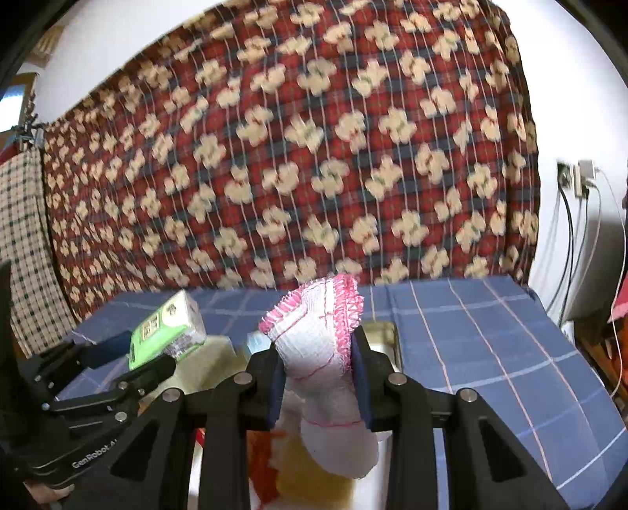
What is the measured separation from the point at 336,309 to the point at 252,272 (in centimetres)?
45.8

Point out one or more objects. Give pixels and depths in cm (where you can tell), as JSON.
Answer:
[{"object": "wall socket", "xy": [577, 181]}, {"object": "pink frilled cuff", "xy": [320, 334], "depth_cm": 10.1}, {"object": "gold tin box", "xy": [387, 337], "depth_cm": 31.0}]

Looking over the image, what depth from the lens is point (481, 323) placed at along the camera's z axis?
13.26 inches

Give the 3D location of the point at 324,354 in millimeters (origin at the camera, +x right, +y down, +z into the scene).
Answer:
(3, 36, 99)

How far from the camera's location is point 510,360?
245 mm

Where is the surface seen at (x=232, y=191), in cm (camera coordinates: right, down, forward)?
(-17.3, -16.2, 45.5)

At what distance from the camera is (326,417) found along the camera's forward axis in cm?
9.9

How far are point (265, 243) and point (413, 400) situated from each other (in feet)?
1.559

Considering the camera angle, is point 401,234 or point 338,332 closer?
point 338,332

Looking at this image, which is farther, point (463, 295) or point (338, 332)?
point (463, 295)

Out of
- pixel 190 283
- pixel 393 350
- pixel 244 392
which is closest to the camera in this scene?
pixel 244 392

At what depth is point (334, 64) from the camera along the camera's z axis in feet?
1.087

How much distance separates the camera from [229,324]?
0.435 meters

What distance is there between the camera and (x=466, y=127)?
1.159 ft

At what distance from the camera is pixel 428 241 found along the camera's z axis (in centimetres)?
46.8

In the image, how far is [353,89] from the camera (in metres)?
0.361

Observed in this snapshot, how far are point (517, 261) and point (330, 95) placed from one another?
0.547 metres

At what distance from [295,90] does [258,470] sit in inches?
21.63
